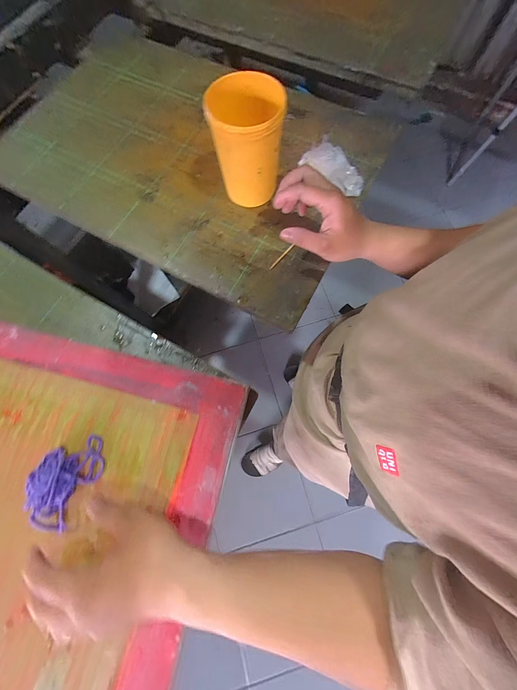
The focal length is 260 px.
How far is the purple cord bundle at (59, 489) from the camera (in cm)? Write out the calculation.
Edge pixels: (94, 434), (32, 526)
Real size ≈ 10.9 cm
Size in pixels = √((94 − 32)² + (526 − 434)²) = 111 px
Distance from the camera = focal length × real size ÷ size in pixels = 260 × 10.9 ÷ 111 = 25.5 cm
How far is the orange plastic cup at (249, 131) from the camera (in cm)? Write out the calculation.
Edge pixels: (244, 71), (244, 207)
Real size ≈ 18.2 cm
Size in pixels = 207 − 71 = 136 px
Distance from the camera = focal length × real size ÷ size in pixels = 260 × 18.2 ÷ 136 = 34.8 cm
